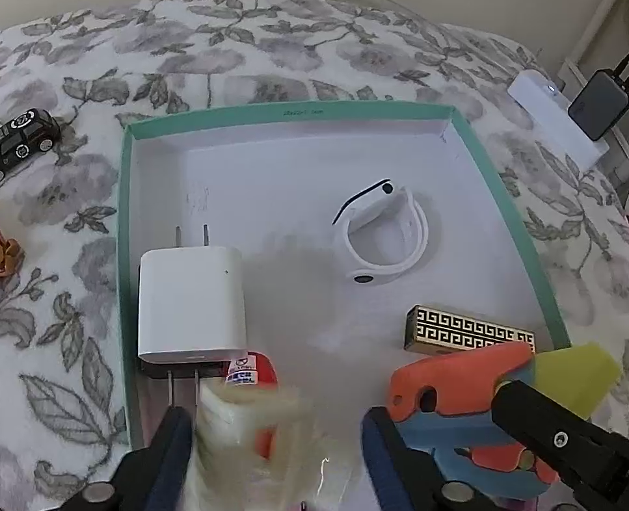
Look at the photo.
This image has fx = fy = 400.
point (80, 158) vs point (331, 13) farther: point (331, 13)
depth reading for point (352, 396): 18.6 centimetres
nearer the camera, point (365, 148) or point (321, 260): point (321, 260)
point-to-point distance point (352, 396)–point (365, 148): 16.7 centimetres
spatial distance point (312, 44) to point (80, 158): 22.6 centimetres
